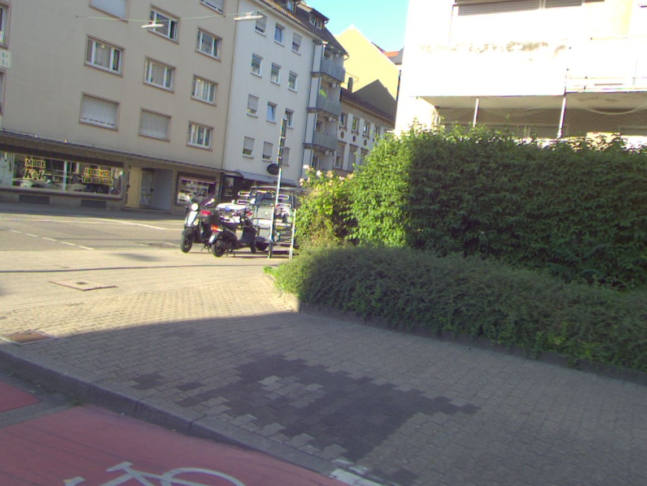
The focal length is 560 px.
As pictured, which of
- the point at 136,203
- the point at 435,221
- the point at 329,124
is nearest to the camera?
the point at 435,221

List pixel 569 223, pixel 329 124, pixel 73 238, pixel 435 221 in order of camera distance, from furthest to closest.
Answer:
pixel 329 124 → pixel 73 238 → pixel 435 221 → pixel 569 223

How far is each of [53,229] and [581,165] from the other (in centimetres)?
1356

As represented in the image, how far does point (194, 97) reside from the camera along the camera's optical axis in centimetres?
3433

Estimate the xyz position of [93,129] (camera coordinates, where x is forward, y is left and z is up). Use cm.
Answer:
(2836, 1173, 557)

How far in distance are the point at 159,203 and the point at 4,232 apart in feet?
68.1

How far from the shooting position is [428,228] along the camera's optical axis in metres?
8.93

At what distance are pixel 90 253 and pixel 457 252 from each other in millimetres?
7455

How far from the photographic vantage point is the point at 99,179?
29.9 m

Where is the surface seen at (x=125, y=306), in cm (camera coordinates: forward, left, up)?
(671, 239, -73)

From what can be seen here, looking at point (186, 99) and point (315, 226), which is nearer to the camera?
point (315, 226)

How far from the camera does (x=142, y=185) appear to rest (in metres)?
33.1

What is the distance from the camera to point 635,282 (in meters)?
7.67

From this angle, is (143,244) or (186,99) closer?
(143,244)

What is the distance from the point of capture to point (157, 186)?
1332 inches

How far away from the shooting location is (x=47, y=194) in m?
26.7

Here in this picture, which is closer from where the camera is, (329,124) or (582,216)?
(582,216)

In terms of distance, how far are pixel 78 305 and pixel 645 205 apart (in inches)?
289

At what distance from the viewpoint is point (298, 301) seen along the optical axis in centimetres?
748

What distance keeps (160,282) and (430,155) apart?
4.75 metres

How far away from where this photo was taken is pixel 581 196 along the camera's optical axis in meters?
7.88

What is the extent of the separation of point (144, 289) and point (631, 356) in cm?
619

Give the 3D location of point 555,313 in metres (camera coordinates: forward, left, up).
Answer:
(6.21, -2.57, -0.75)
